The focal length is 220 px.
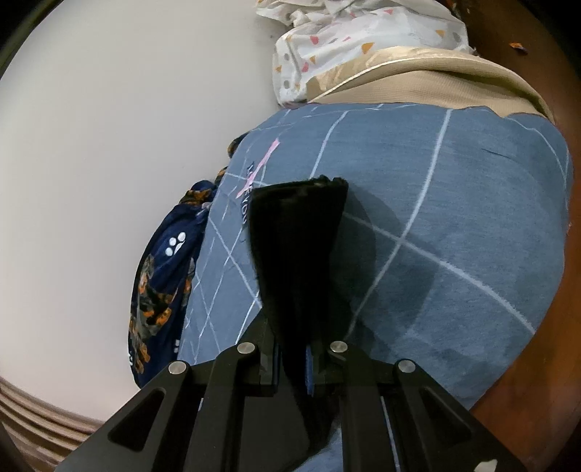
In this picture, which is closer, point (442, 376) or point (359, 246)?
point (442, 376)

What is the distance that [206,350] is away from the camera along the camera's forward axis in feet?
1.085

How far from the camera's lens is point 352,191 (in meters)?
0.156

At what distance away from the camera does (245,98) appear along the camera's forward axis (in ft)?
1.676

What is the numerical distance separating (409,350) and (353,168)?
13.4 centimetres

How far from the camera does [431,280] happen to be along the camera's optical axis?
9.6 cm

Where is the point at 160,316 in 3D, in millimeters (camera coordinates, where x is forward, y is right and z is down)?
(468, -316, 171)

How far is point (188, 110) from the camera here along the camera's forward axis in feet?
1.512

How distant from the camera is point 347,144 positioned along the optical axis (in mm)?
172

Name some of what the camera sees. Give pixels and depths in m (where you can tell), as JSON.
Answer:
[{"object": "beige cover", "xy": [436, 79]}, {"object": "sheet", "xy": [454, 217], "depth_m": 0.091}, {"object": "wooden floor", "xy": [544, 362]}, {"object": "pants", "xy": [298, 246]}]

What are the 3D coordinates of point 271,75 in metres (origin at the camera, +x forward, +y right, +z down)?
(0.509, -0.046, -0.506)

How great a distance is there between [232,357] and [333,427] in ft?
0.324

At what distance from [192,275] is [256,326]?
446 mm

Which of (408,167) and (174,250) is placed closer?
(408,167)

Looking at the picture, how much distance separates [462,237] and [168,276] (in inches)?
20.79

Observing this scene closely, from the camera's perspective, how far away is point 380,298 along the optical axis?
0.388ft

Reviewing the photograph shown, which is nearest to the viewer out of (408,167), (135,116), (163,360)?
(408,167)

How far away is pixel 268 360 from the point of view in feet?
0.246
